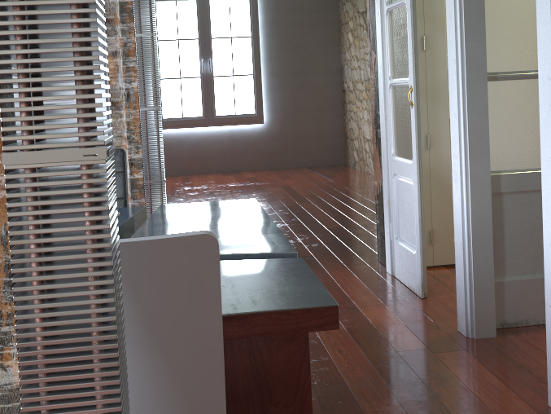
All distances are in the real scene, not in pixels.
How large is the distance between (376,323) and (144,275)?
250 cm

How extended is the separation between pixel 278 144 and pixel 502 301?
7.42 meters

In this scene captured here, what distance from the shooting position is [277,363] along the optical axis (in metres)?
2.13

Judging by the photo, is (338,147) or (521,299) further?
(338,147)

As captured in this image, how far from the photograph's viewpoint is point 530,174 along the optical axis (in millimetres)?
3338

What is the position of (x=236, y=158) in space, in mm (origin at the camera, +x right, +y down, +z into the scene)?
(-574, -713, 10577)

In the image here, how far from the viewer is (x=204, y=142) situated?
10477 mm

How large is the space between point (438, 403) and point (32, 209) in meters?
2.18

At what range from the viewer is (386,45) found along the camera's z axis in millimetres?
4169

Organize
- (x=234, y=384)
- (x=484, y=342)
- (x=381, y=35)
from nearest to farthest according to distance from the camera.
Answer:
(x=234, y=384), (x=484, y=342), (x=381, y=35)

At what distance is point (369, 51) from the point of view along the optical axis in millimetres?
4580

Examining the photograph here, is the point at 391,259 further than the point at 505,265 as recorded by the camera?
Yes

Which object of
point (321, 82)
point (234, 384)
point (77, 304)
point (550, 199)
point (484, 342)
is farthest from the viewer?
point (321, 82)

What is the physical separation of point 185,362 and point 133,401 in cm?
11

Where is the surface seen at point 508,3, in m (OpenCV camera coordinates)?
(1.06, -0.92, 3.22)

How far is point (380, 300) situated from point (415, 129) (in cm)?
93

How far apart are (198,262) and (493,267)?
2.33 m

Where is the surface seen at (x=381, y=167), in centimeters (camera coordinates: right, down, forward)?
(67, -25, 455)

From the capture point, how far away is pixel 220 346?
4.29 ft

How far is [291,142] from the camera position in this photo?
10657 mm

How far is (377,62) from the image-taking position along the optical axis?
4.44 metres

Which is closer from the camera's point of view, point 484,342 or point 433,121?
point 484,342

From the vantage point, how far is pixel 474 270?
3.27 m
